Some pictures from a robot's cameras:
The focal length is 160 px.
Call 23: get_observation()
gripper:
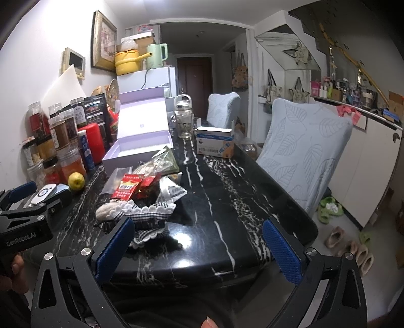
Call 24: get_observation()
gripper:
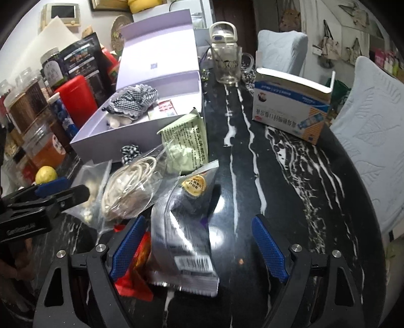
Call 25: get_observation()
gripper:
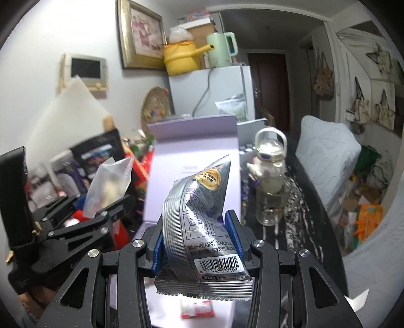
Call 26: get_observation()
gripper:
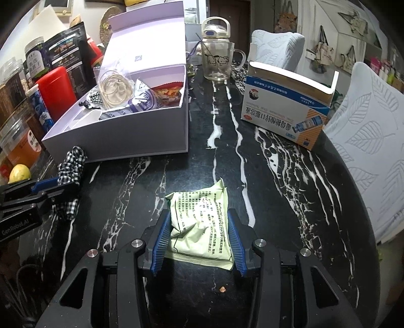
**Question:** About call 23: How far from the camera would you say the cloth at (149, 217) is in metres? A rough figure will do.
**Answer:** 0.21 m

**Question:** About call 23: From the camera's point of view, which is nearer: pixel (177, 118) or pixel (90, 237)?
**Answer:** pixel (90, 237)

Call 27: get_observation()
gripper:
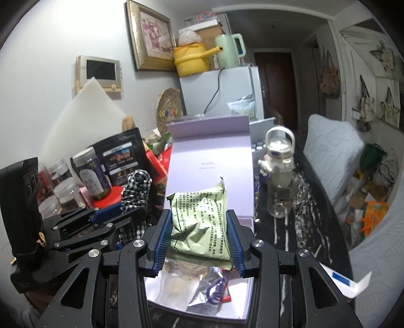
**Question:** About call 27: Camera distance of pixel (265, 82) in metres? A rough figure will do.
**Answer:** 2.91 m

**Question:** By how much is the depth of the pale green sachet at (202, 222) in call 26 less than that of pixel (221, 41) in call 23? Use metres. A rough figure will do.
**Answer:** 2.17 m

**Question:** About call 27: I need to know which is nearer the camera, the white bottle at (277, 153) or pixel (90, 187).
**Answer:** pixel (90, 187)

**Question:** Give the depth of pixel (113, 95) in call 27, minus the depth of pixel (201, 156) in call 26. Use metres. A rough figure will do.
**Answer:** 0.34 m

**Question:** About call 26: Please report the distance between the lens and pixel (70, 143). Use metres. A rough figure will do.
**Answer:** 0.15 m

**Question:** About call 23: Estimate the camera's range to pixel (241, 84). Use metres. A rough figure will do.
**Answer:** 2.11 m

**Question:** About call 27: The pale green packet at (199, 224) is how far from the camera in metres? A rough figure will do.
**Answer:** 0.11 m

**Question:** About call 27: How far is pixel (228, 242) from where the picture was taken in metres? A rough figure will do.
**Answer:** 0.10 m

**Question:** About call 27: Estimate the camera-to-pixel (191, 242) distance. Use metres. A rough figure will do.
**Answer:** 0.10 m

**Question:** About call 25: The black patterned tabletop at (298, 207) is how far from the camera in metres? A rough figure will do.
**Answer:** 0.38 m

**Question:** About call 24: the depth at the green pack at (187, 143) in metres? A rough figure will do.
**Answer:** 0.17 m

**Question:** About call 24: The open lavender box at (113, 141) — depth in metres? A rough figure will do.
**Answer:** 0.19 m

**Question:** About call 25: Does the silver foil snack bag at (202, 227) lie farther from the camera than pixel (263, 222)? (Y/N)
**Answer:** N

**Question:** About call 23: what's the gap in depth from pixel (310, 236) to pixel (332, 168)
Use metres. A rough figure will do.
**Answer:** 0.18 m

